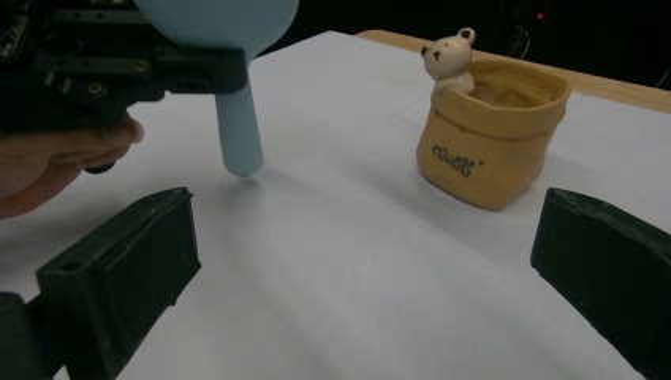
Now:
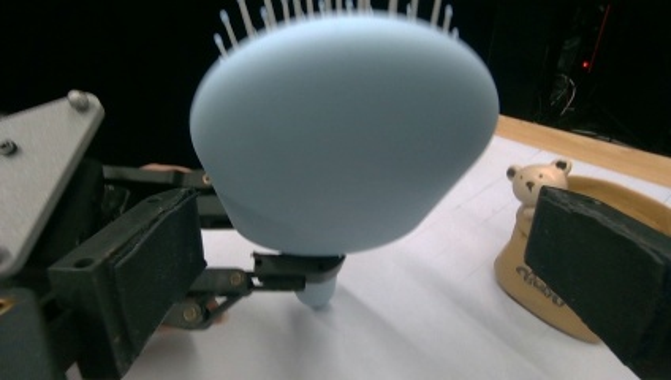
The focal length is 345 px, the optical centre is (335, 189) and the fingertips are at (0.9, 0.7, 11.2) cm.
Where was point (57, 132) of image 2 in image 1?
out of view
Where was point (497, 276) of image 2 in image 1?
[419, 165]
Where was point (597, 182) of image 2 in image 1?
[505, 64]
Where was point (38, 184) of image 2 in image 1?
out of view
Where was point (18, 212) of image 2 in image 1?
out of view
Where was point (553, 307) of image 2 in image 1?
[461, 179]
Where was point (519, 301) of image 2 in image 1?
[436, 183]
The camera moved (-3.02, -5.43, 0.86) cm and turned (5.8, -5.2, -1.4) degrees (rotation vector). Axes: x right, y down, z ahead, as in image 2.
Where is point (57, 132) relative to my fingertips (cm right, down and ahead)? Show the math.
Same point in image 1: out of view, so can't triangulate
Depth ≈ 11.0 cm
Right of the camera = (x − centre x) × depth ÷ focal length = (57 − 335) × 11.0 ÷ 345 = -8.9 cm
Down from the camera = (y − centre y) × depth ÷ focal length = (132 − 189) × 11.0 ÷ 345 = -1.8 cm
From the fingertips = (right, down, depth) − fingertips = (-8.9, -1.8, 11.0) − (0.9, 0.7, 11.2) = (-9.8, -2.5, -0.2) cm
Between the fingers? no
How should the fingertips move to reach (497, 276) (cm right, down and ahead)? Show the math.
Same point in image 1: (419, 165)
Lens distortion: small
With the camera's turn undone = (419, 165) rotated by (-5.8, 5.2, 1.4) degrees = (453, 202)
Shift in y = 202 − 276 = -74 px
Pixels from centre = 202 − 189 = 13 px
Depth = (focal length × move down − pixels from centre × move ahead) ÷ shift = (345 × (-5.43) − 13 × 0.86) ÷ (-74) = (-1873.35 − 11.18) ÷ (-74) = -1884.53 ÷ (-74) = 25.5 cm
Right of the camera ≈ 12.1 cm
Down from the camera ≈ 6.4 cm
From the fingertips = (right, down, depth) − fingertips = (12.1, 6.4, 25.5) − (0.9, 0.7, 11.2) = (11.2, 5.7, 14.3) cm
Between the fingers? no
